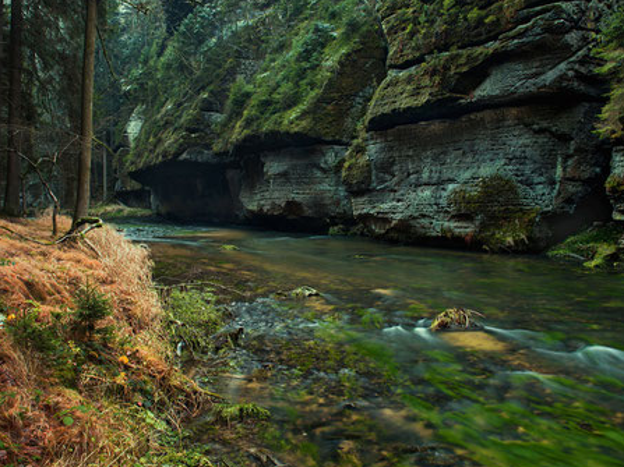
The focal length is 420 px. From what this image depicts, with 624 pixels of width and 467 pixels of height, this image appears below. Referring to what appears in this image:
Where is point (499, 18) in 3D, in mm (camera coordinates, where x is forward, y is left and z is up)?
(13491, -6153, 7067)

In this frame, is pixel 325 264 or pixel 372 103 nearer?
pixel 325 264

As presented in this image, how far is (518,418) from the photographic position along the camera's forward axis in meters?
3.89

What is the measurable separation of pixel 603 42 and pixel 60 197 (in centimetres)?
4749

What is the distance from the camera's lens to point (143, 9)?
8972 mm

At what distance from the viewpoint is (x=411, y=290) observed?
872cm

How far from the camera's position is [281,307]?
24.0 feet

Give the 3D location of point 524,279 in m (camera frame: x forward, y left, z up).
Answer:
(9.61, -4.86, -1.04)

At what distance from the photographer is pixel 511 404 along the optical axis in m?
4.13

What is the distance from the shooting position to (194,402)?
12.8 ft

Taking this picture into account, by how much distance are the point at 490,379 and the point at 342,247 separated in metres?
11.5

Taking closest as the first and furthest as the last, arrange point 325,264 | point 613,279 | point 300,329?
point 300,329 < point 613,279 < point 325,264

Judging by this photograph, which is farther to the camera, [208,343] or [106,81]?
[106,81]

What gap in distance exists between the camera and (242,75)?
96.5 ft

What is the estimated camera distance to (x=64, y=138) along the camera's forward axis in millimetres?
14200

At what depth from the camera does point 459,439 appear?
11.7 feet

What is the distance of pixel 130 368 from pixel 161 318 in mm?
1559

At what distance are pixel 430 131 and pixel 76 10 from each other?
12648mm

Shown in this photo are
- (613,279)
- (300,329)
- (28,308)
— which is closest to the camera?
(28,308)

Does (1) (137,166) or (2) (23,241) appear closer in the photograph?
(2) (23,241)

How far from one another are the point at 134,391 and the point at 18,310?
1.29 m

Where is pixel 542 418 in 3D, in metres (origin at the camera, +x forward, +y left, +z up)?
(3.89, -2.11, -1.69)

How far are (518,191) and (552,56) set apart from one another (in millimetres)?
4209
